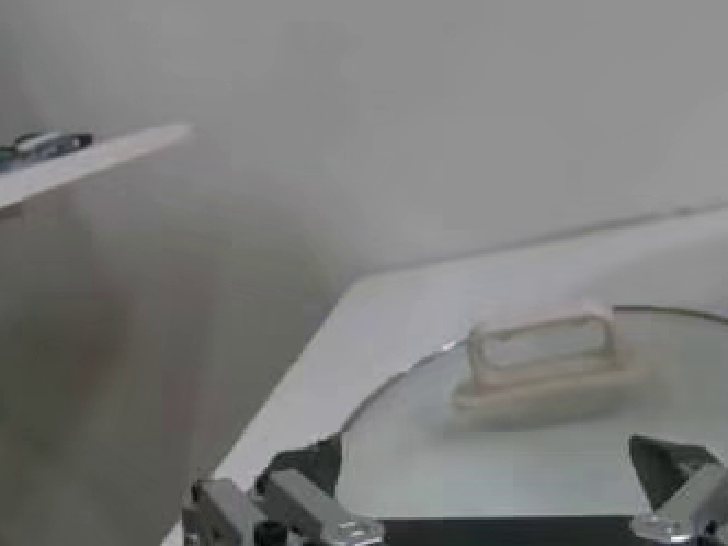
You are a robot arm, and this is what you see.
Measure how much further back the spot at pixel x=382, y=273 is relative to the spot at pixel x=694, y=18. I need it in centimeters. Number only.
16.9

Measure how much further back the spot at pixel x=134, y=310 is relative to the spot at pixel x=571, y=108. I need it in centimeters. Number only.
22.2

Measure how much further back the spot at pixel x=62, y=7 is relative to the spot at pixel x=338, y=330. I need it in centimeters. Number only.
13.2

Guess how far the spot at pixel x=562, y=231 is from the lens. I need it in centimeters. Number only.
73.3

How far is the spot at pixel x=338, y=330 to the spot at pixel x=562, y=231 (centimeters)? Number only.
25.5

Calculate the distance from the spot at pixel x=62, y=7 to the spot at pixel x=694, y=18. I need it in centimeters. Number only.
63.9

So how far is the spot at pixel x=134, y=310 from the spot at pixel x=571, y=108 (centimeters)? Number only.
56.5

